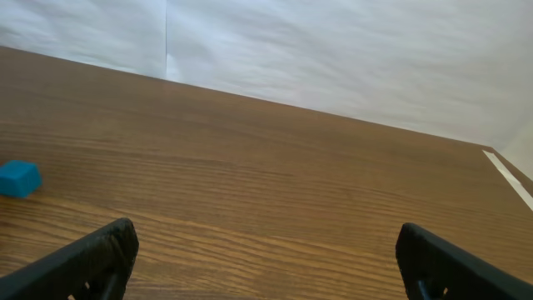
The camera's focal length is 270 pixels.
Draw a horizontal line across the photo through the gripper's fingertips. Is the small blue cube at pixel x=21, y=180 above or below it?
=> Above
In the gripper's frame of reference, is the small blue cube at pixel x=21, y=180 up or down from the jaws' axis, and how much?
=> 8.4 cm down
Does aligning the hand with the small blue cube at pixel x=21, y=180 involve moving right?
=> No
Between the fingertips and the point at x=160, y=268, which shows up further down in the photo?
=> The point at x=160, y=268
